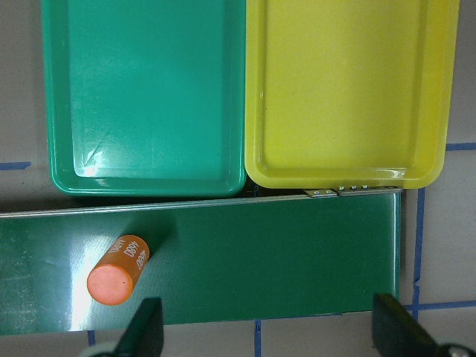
1. State the lateral offset of the green tray at pixel (144,74) with respect to the gripper tips. Reply in plain English.
Roughly 13.7 centimetres left.
2. Estimate how far from the lens the green tray at pixel (144,74) is. Reply in plain English.
Its depth is about 45.2 centimetres.
3. Tell me the sideways distance I'd have to cover to line up with the yellow tray at pixel (349,76). Reply in plain English.
13.5 centimetres right, roughly.
4. How far in front of the tool tip does the yellow tray at pixel (349,76) sit along the gripper's pointing direction, ignoring sideways offset? Reply in plain English.
32.3 centimetres from the fingertips.
5. How far is the green tray at pixel (144,74) from the tool's pointing line, up or down, in the wrist camera image? Reply in plain English.
I'd say 16.0 centimetres up.
6. Up or down from the gripper's aim in the wrist cam: how far to the yellow tray at pixel (349,76)? Reply in plain English.
Approximately 16.0 centimetres up.
